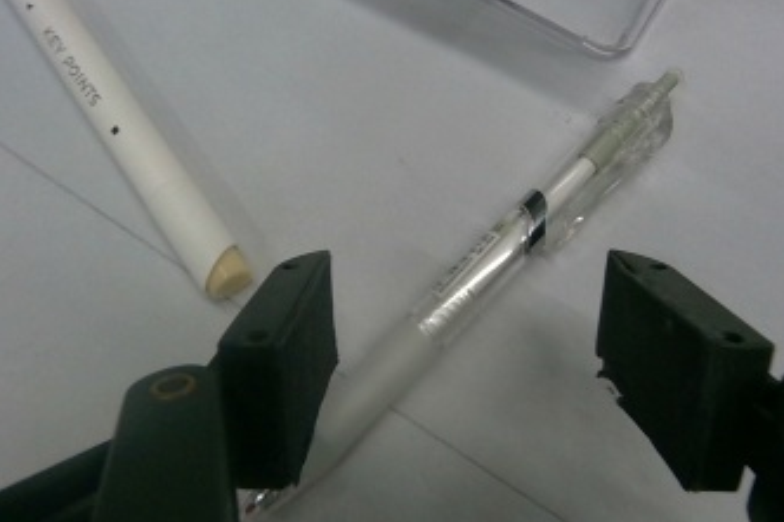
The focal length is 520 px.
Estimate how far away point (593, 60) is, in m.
0.14
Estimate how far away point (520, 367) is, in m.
0.12
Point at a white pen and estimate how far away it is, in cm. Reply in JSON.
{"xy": [634, 131], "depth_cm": 13.3}
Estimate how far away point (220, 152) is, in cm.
13.6
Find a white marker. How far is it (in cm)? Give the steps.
Location: (187, 220)
Endpoints: (105, 143), (145, 117)
Span in pixels = √((145 − 105)² + (143 − 117)²) = 48 px
Real span ≈ 1.1 cm
Depth = focal length × real span ÷ span in pixels = 520 × 1.1 ÷ 48 = 11.9 cm
